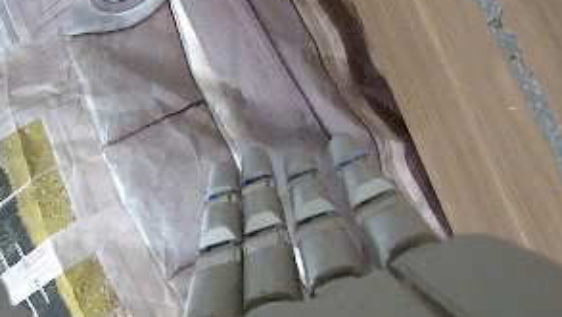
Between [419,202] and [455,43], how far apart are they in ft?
0.77

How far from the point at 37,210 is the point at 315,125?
363 millimetres

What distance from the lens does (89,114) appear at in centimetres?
55.3

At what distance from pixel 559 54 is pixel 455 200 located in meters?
0.24

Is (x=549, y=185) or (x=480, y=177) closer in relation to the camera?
(x=549, y=185)

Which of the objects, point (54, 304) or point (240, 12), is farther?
point (240, 12)

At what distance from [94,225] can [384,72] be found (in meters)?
0.40

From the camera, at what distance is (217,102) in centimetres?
57.2

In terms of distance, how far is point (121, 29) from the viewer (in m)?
0.62

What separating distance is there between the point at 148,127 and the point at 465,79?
1.189 ft

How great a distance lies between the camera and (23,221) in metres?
0.50

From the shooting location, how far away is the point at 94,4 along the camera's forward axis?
633 millimetres

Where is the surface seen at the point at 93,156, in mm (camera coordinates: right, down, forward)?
(-241, -2, 526)

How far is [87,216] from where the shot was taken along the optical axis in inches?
19.67

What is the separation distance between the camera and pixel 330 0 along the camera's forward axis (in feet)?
1.94

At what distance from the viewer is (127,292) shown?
50.5cm

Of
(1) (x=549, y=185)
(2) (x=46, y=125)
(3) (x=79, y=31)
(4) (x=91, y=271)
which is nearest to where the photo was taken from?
(1) (x=549, y=185)

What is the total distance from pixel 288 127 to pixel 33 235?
345 millimetres

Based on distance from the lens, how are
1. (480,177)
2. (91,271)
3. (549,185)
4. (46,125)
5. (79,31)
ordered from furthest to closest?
(79,31) > (46,125) > (91,271) > (480,177) > (549,185)

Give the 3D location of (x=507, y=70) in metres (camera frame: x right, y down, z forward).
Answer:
(0.147, -0.052, 0.310)

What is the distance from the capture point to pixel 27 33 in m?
0.63

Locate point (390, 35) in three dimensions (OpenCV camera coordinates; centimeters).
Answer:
(11.5, -12.1, 50.2)
